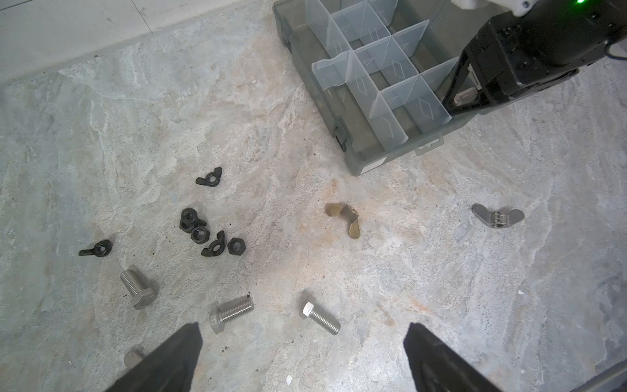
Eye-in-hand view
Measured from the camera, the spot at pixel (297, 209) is 30.8 cm away.
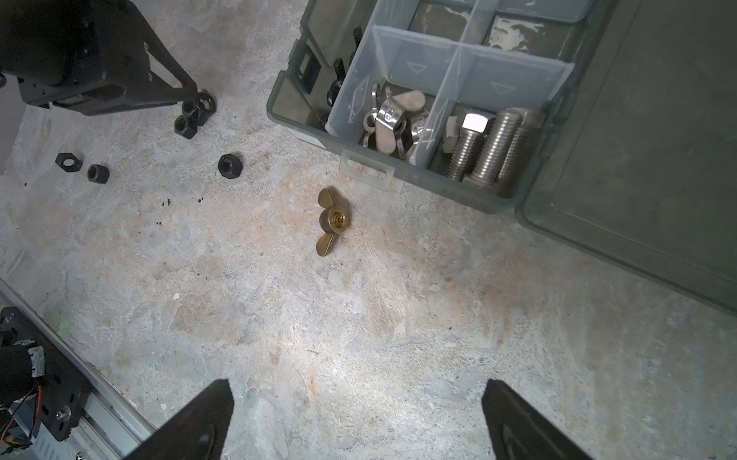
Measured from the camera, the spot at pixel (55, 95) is 19.4 cm away.
